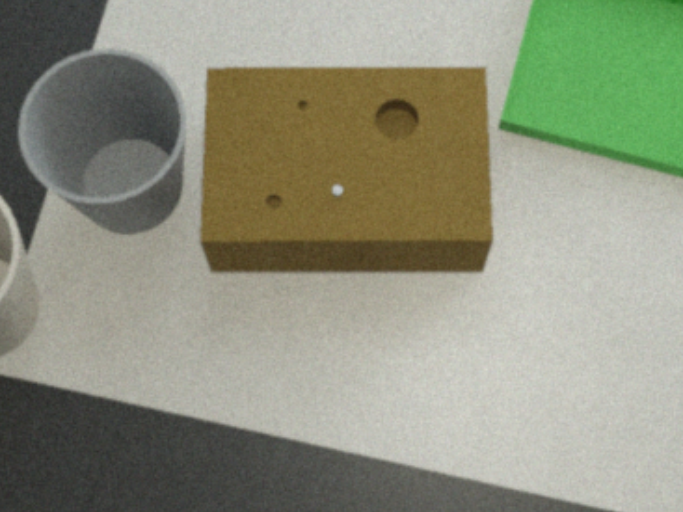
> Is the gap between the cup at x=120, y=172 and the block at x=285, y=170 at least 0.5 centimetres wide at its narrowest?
Yes.
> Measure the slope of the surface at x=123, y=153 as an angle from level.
0 deg.
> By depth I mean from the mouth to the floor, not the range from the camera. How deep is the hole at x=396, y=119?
1.4 centimetres.
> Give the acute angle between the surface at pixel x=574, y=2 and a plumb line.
90 deg.
